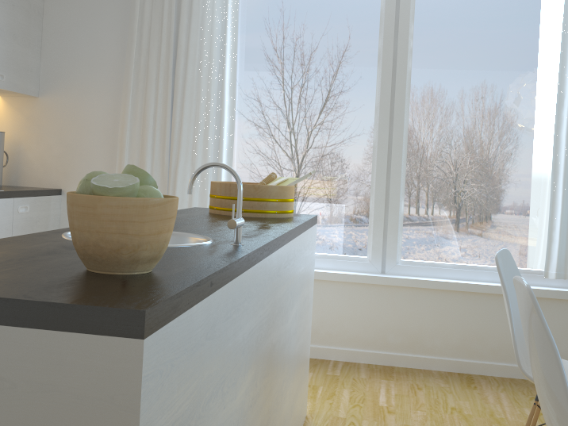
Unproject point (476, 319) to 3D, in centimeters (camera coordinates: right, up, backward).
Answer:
(115, -63, -427)

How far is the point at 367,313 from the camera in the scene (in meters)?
4.36

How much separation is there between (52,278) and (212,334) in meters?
0.34

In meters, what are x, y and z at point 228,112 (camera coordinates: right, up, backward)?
(-0.35, 0.63, -4.38)

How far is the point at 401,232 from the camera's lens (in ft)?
14.4

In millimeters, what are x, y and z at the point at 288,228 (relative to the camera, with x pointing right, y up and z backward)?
(15, -52, -2491)

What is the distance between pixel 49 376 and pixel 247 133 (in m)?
3.59

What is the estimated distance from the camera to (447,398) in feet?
12.4

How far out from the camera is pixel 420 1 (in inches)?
169

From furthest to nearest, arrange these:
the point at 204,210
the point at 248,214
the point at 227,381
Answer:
the point at 204,210 > the point at 248,214 > the point at 227,381

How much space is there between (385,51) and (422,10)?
1.11 feet

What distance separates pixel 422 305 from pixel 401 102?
1240 millimetres

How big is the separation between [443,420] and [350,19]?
2419 millimetres

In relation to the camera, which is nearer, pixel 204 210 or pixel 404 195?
pixel 204 210

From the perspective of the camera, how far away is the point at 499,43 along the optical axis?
13.9ft

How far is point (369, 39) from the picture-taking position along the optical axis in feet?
14.3

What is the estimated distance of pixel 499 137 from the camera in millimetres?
4281

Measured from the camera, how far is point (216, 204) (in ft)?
9.89

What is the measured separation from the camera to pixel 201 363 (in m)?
1.30

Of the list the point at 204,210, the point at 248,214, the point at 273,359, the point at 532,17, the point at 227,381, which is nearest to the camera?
the point at 227,381

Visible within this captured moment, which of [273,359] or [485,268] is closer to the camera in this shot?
[273,359]

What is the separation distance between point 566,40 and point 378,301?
1897 millimetres
